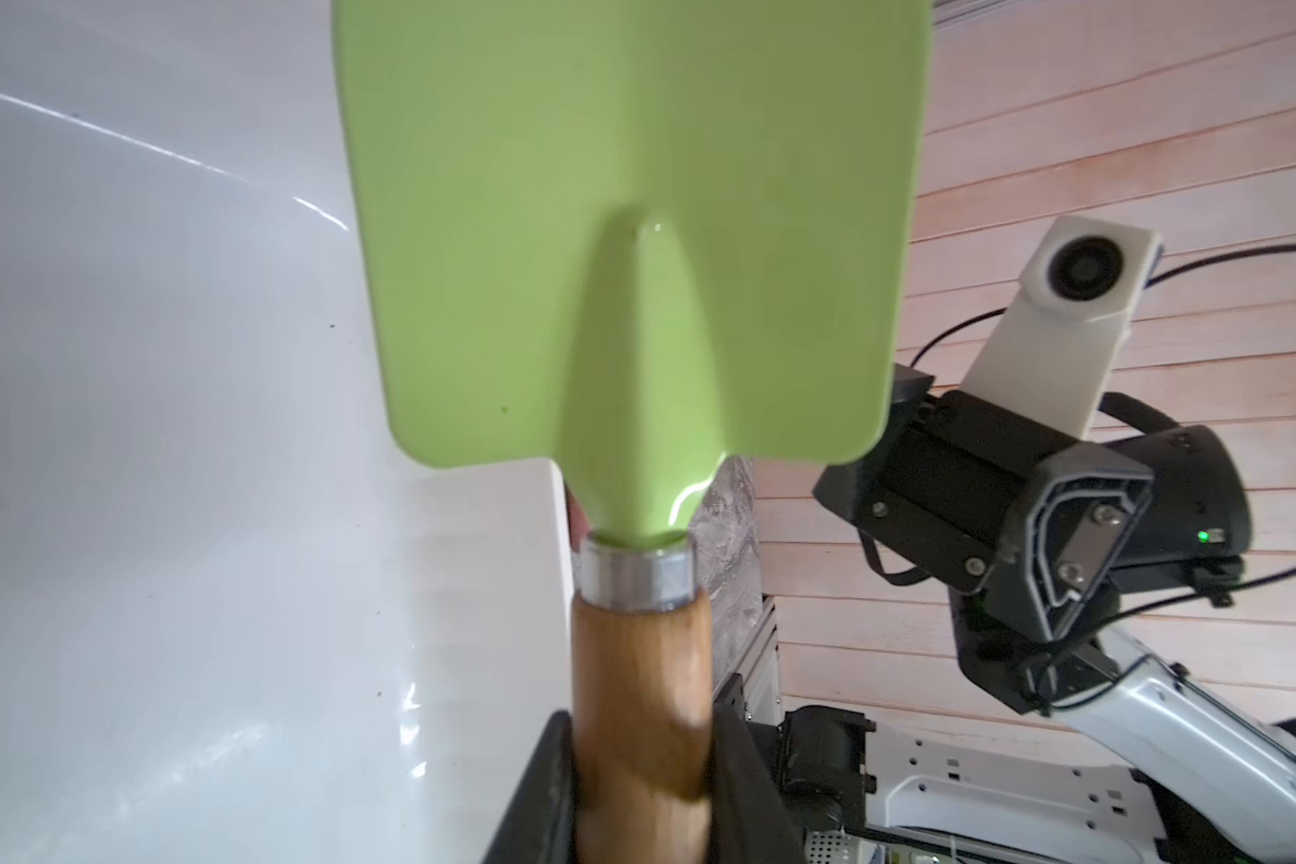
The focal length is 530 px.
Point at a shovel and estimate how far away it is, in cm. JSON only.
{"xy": [634, 129], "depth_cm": 5.7}
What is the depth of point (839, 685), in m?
0.772
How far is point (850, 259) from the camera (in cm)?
6.2
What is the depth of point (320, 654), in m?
0.180
